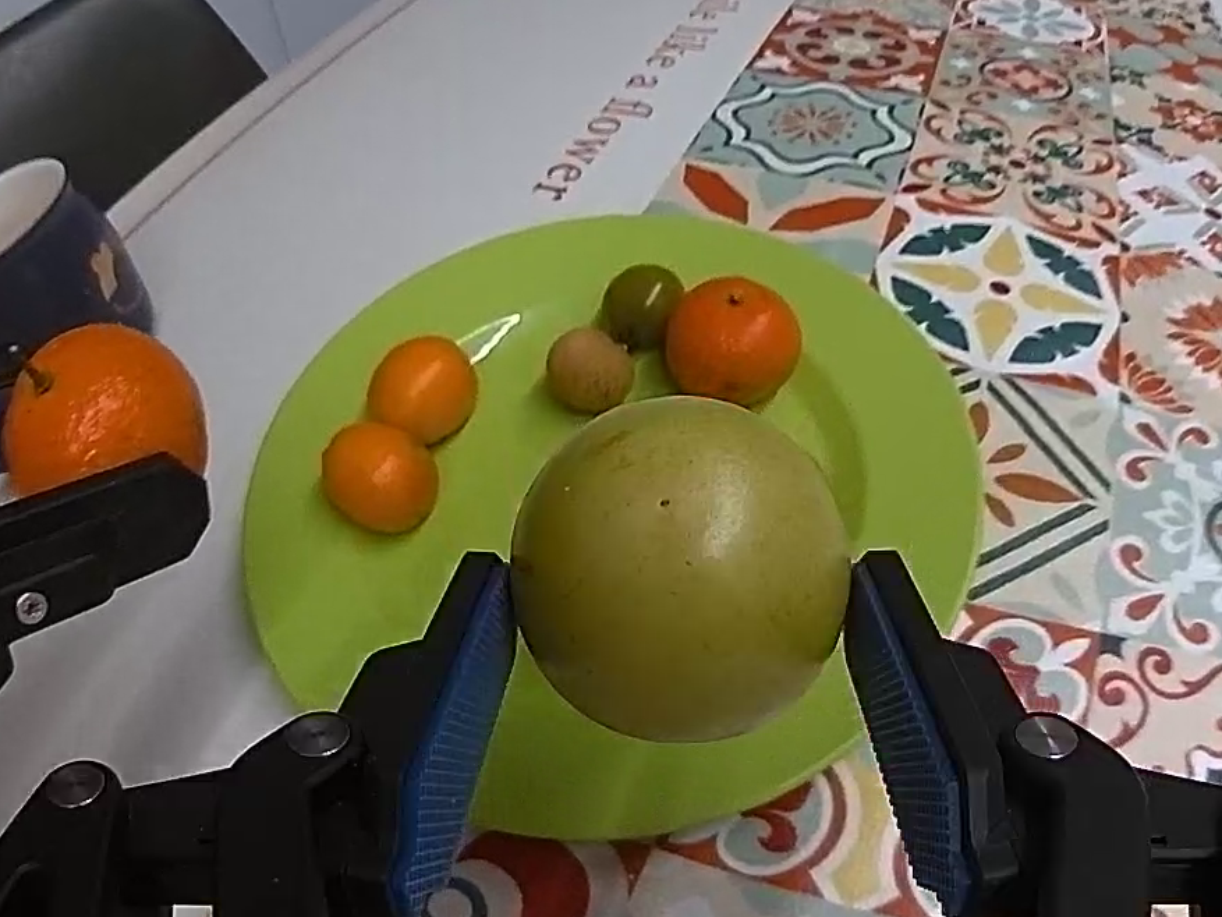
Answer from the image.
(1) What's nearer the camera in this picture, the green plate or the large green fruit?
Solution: large green fruit
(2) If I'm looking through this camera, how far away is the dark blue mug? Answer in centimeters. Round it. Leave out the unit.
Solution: 24
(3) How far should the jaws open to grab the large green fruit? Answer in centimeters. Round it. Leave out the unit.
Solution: 4
